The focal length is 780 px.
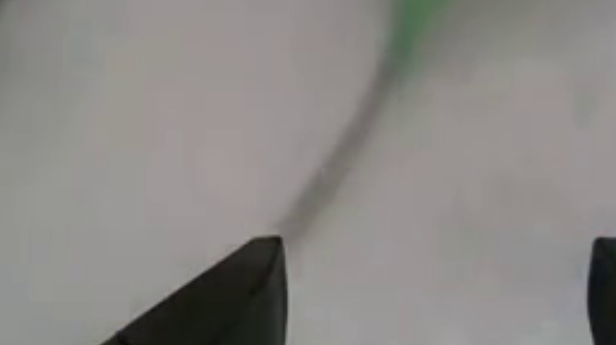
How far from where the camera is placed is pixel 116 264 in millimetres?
263

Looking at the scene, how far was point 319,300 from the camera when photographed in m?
0.260

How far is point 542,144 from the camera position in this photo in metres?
0.280

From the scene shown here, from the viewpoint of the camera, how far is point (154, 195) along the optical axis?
27.2 cm

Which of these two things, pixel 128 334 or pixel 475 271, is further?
pixel 475 271

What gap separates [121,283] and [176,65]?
0.081m

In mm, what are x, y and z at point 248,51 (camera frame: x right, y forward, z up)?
(-22, 292, 45)

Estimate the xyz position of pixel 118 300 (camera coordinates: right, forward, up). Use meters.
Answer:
(-0.061, 0.259, -0.041)

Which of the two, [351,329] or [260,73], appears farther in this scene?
[260,73]

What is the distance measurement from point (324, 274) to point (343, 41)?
0.294 feet

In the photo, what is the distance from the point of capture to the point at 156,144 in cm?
27.8

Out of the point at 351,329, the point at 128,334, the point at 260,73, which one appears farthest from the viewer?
the point at 260,73

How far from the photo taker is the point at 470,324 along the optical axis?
257 mm

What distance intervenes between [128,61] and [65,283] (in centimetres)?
8.3

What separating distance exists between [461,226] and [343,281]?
0.045 meters

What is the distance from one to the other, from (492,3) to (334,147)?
0.089 metres

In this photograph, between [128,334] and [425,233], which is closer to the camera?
[128,334]

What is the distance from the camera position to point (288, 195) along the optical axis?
0.273m

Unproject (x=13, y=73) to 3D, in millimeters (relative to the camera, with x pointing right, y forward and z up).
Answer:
(-105, 284, 36)

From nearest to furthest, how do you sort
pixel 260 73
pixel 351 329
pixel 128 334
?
pixel 128 334 → pixel 351 329 → pixel 260 73

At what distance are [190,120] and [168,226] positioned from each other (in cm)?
3.9

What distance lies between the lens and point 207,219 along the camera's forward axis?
0.269 m

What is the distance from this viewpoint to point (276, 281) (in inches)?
3.70
